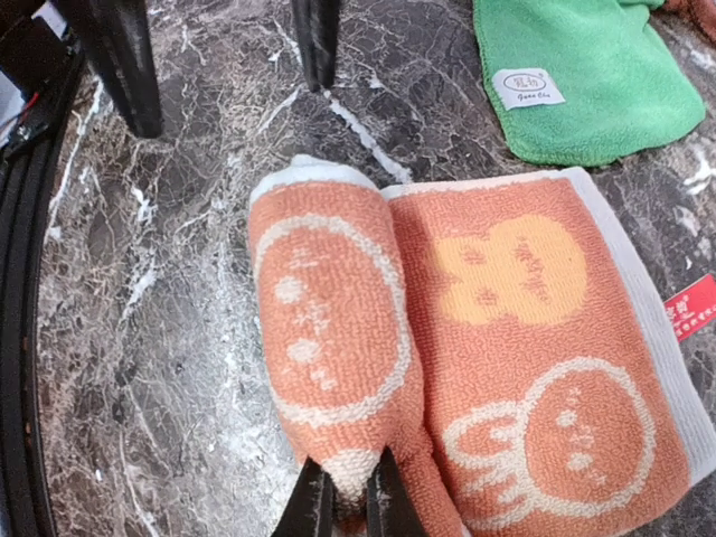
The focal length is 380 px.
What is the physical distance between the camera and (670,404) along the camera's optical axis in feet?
0.28

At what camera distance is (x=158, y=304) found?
6.07 inches

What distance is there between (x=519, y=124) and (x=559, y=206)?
4.9cm

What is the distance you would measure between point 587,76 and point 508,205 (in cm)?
10.7

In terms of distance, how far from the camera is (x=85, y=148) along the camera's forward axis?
21.2 cm

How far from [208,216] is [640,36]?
0.837 ft

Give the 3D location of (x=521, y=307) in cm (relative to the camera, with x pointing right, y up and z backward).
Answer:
(5.5, -1.2, -11.1)

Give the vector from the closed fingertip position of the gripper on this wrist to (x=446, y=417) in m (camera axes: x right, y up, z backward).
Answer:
(0.027, 0.011, -0.005)

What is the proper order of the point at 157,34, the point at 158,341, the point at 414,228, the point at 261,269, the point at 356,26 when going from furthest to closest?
1. the point at 157,34
2. the point at 356,26
3. the point at 158,341
4. the point at 414,228
5. the point at 261,269

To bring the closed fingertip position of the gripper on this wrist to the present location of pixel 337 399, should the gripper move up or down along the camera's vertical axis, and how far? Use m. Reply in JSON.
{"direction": "up", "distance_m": 0.024}

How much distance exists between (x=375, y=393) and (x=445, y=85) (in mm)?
157

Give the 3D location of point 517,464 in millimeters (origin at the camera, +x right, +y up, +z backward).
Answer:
(48, -55, -91)

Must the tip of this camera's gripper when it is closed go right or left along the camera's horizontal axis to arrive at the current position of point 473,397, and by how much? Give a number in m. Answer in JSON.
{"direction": "right", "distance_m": 0.036}

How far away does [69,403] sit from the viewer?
143mm

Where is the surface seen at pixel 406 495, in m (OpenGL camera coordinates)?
(0.012, -0.046, -0.069)

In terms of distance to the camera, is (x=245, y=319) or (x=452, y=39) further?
(x=452, y=39)

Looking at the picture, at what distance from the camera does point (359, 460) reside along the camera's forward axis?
0.08 m

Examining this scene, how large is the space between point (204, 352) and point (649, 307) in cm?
16.8

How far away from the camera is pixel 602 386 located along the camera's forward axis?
0.314 feet

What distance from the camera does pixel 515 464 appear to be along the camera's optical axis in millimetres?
91

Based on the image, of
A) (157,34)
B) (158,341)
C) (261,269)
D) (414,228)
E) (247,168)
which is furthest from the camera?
(157,34)

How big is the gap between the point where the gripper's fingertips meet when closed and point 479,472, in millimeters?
36

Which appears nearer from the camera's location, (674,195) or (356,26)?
(674,195)

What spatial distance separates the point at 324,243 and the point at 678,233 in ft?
0.51

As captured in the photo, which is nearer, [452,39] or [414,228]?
[414,228]

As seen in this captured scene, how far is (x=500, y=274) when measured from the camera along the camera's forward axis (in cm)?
11.7

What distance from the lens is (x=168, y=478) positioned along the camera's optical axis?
0.12 m
